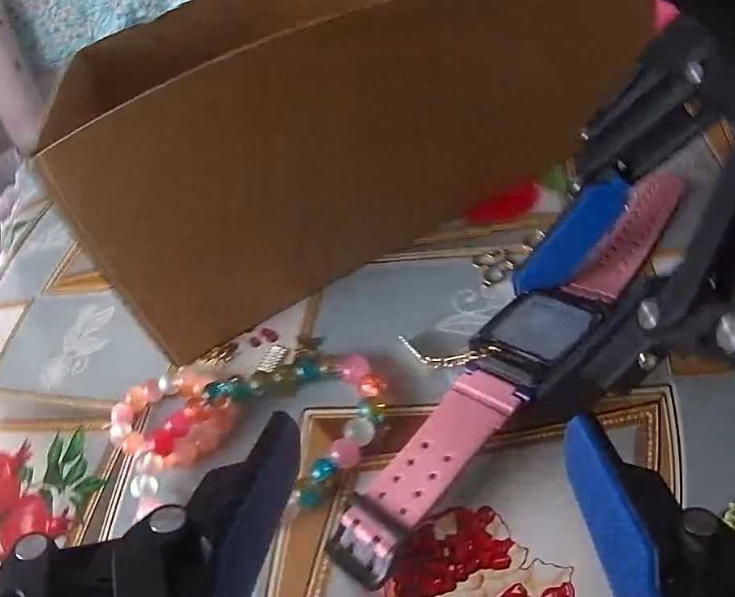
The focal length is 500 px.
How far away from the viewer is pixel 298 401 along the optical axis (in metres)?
0.18

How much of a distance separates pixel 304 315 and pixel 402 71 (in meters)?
0.11

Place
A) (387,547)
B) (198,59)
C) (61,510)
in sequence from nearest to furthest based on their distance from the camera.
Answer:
(387,547), (61,510), (198,59)

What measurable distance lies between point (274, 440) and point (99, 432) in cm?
13.5

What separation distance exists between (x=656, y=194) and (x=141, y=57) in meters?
0.34

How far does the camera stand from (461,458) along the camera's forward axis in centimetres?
13.8

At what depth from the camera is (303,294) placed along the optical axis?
0.718ft

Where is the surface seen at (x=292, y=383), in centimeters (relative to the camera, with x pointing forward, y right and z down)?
(18.5, -2.9, 3.2)

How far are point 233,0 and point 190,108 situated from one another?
0.740ft

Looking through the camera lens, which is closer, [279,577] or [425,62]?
[279,577]

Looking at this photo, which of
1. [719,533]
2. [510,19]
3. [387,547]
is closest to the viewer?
[719,533]

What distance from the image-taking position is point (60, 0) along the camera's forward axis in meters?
1.41

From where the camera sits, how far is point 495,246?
0.21 m

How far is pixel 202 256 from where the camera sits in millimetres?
189

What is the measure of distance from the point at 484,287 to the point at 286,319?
0.278ft

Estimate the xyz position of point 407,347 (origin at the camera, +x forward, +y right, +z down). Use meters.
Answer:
(0.188, 0.015, 0.019)

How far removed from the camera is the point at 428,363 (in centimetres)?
18.1

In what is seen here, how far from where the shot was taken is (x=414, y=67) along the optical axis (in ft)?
0.61

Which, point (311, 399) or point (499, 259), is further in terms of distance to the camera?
point (499, 259)

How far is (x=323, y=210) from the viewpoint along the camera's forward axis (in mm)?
205

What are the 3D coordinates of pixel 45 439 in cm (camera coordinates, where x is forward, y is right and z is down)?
(19.7, -15.6, 6.6)

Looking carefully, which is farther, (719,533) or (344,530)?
(344,530)
